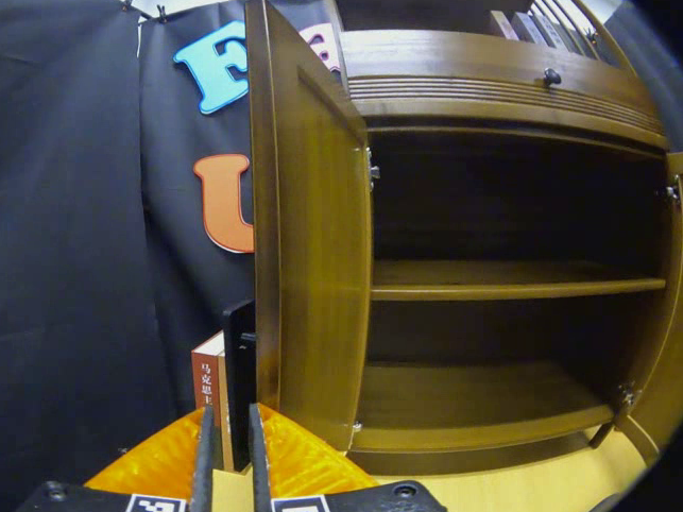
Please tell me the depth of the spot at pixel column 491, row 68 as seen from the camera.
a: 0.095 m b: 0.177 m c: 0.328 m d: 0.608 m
c
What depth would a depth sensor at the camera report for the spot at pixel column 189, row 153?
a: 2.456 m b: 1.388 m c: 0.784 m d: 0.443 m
c
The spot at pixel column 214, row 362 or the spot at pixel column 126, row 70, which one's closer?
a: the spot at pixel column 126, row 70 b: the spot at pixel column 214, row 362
b
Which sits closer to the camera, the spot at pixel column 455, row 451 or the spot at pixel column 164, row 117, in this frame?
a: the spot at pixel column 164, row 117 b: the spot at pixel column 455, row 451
b
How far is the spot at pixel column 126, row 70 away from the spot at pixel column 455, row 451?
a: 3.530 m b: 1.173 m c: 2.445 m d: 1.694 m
b
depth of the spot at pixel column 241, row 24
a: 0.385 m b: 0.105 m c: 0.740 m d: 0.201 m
c
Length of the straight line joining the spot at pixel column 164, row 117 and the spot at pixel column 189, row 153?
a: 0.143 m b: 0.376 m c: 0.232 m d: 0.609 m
a
